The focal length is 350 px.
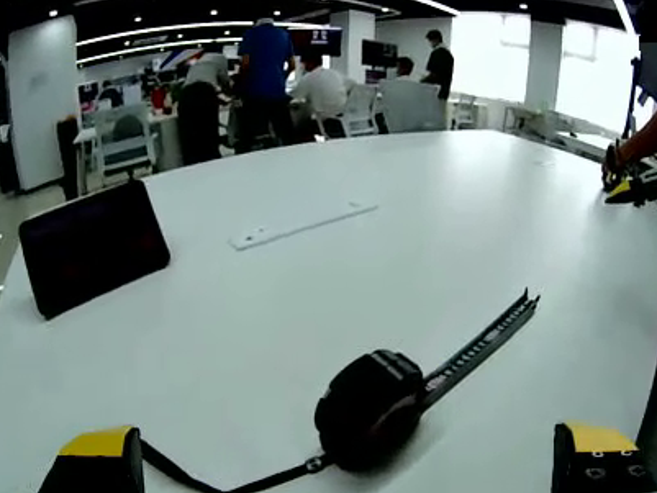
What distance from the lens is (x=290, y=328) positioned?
37.9 centimetres

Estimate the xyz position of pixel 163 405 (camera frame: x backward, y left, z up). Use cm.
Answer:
(-28.0, 16.1, -14.7)

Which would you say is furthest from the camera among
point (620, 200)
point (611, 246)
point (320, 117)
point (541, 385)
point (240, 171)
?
point (320, 117)

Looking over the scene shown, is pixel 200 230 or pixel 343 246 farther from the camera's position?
pixel 200 230

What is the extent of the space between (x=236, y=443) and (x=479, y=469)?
20.1 centimetres

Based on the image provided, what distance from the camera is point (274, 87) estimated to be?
9.539 ft

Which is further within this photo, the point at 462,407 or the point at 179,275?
the point at 179,275

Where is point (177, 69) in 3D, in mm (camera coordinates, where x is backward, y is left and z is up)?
(-5572, 2925, 3345)

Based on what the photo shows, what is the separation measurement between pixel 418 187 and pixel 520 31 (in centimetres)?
584.3

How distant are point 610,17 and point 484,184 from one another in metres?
5.45

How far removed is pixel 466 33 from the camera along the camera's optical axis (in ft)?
17.03

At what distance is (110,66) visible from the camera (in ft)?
16.47

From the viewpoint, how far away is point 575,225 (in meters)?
0.64

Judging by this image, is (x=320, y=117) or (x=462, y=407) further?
(x=320, y=117)

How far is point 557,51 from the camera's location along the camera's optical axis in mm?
4001

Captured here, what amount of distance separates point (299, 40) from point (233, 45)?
3.44 metres

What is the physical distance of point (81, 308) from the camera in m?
0.40

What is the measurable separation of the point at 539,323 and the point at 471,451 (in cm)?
21.1

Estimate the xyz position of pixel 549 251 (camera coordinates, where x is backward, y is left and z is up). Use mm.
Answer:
(-529, -391, -5)

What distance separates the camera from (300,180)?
84.6 centimetres

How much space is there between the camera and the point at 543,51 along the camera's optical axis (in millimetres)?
4201

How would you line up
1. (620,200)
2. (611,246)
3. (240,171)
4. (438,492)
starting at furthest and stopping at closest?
(240,171), (611,246), (620,200), (438,492)

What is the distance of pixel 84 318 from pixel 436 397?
1.463 ft
